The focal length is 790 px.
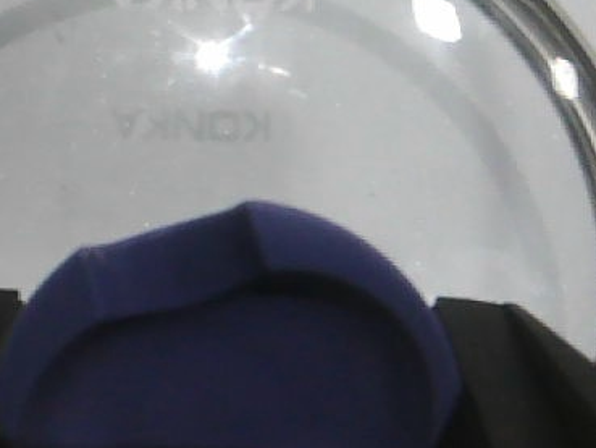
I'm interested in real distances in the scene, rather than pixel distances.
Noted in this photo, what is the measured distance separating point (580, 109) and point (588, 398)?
0.251 ft

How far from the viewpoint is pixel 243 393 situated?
0.284ft

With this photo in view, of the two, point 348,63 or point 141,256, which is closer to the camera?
point 141,256

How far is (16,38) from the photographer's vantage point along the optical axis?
0.521 feet

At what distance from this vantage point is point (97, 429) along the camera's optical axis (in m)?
0.084

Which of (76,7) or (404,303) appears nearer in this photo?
(404,303)

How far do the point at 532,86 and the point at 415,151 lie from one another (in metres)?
0.029

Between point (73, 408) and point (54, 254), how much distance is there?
0.295ft

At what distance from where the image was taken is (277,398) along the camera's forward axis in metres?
0.087

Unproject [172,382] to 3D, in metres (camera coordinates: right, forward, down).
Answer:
(-0.013, 0.085, 0.017)

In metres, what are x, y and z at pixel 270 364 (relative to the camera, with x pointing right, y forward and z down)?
(-0.003, 0.087, 0.015)

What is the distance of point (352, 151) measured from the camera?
0.577 feet

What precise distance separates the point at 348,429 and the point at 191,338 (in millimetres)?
20

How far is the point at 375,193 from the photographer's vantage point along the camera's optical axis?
178 millimetres

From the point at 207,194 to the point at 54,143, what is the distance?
35mm

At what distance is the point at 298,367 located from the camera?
0.287 ft

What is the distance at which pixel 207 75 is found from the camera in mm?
167

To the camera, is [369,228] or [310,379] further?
[369,228]

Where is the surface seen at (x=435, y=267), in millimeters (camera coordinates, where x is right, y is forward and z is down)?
(31, 183, 10)

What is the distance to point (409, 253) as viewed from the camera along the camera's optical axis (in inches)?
7.15
